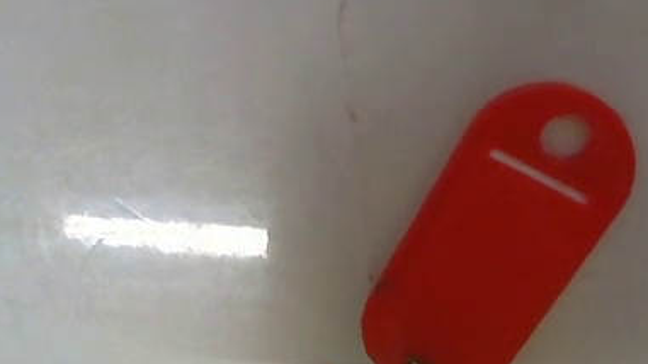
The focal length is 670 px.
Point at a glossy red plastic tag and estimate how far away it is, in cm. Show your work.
Location: (531, 187)
Endpoints: (429, 196), (567, 283)
Span in pixels = √((567 - 429)² + (283 - 196)²) = 163 px
Physical span ≈ 2.1 cm
Depth = focal length × physical span / span in pixels = 670 × 2.1 / 163 = 8.6 cm
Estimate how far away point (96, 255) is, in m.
0.099
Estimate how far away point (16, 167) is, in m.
0.096
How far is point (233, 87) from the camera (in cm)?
8.7
